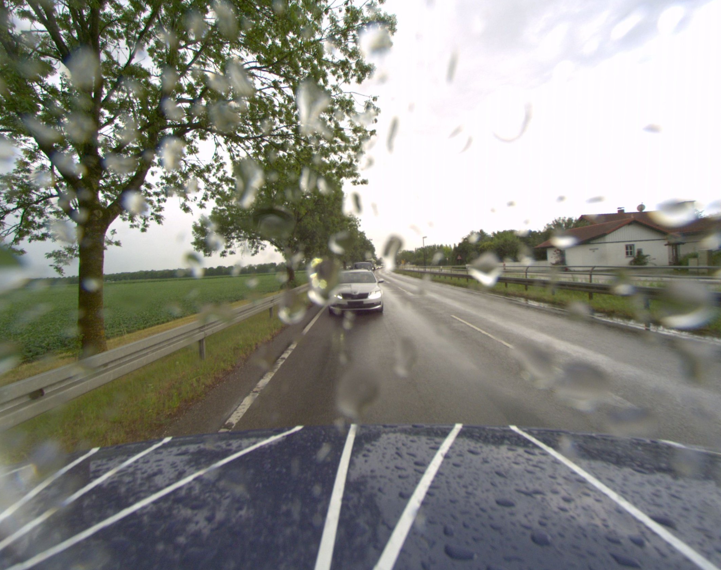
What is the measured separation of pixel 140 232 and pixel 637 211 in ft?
185

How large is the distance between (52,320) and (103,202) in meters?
17.4

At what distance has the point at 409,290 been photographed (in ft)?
64.8

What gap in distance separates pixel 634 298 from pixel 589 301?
9.66 ft

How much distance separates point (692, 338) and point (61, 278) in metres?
16.8

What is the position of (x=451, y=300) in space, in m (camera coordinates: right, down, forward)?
(3.97, 0.66, 13.69)

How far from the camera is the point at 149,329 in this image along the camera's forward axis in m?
16.0

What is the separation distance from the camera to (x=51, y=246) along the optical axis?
31.0 ft

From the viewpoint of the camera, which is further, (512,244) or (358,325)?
(512,244)

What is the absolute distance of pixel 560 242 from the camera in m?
33.8

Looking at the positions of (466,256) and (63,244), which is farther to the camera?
(466,256)

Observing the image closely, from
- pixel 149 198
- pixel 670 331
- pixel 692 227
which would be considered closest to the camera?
pixel 670 331

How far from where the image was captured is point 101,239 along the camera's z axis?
693 centimetres

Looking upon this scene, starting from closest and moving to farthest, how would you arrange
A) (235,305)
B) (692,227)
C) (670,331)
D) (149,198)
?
(670,331), (149,198), (235,305), (692,227)

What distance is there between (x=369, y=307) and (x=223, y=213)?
17.5 m

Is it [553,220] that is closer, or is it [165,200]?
[165,200]

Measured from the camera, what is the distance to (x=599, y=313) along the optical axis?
9253 mm

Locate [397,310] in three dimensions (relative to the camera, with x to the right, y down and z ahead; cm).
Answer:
(134, 89, 1139)

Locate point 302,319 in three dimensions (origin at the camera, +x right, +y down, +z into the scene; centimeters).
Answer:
(-186, 108, 993)

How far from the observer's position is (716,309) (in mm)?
6507

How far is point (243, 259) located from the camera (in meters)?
27.4

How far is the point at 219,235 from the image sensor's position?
23.9 m

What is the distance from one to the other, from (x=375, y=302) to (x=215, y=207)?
17.7 metres
